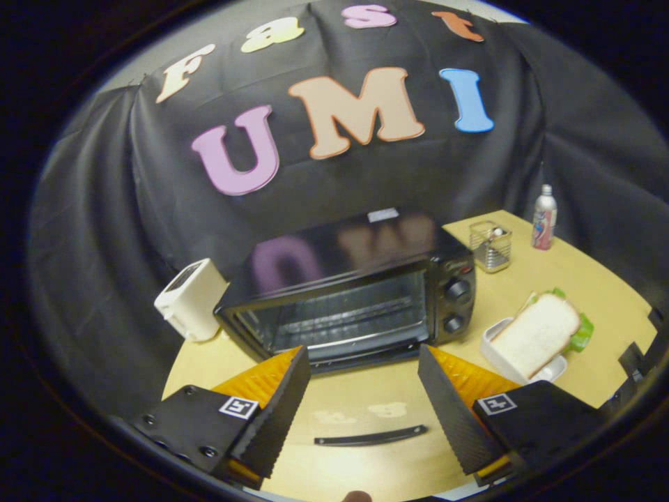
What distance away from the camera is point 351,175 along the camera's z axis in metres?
0.671

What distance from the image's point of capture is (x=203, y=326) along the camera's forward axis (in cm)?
47.3

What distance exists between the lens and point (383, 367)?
12.32 inches

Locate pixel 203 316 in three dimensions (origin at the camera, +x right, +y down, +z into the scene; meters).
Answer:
(-0.332, 0.179, 0.480)

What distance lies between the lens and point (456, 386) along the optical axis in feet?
0.244

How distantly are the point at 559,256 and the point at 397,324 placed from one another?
50.8 centimetres

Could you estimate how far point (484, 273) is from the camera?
439mm

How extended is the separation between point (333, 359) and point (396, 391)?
0.117 meters

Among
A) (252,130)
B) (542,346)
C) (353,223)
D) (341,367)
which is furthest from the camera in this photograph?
(252,130)

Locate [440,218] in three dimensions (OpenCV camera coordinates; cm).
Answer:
(37.5, -13.8, 75.1)

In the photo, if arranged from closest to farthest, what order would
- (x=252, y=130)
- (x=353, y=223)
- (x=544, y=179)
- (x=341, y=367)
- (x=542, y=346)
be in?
(x=542, y=346) < (x=341, y=367) < (x=353, y=223) < (x=252, y=130) < (x=544, y=179)

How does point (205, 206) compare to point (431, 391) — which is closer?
point (431, 391)

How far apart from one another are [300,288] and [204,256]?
72.3cm

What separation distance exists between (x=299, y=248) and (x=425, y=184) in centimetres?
54.2

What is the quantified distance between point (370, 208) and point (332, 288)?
539mm

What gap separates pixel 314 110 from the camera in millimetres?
551

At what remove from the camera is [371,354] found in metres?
0.320

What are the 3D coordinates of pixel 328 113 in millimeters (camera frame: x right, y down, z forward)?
(-35, -462, 560)

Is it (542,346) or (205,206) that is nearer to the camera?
(542,346)

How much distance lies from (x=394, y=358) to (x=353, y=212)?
54.3 centimetres

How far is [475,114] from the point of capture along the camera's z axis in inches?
21.32

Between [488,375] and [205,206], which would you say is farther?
[205,206]

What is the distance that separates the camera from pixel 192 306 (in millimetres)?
455
